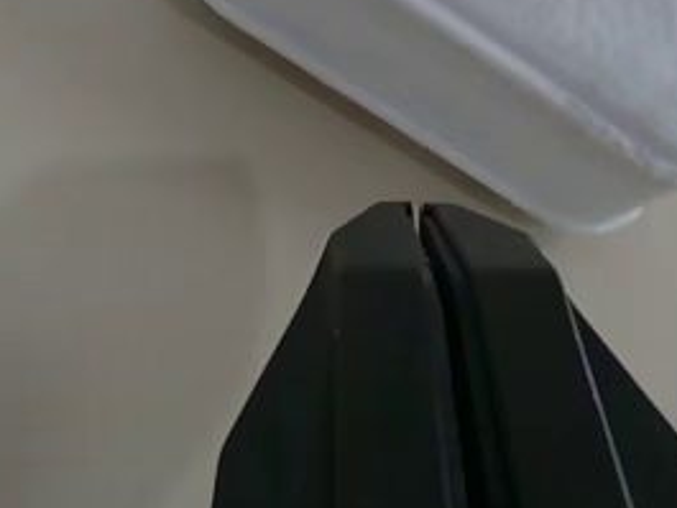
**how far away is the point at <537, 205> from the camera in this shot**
14.0 cm

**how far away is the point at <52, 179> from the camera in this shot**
11.6 cm

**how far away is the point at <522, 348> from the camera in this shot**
6.8 cm

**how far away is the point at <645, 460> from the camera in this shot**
6.5 cm

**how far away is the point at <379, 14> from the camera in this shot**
11.5 cm

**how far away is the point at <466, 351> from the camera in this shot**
7.0 cm

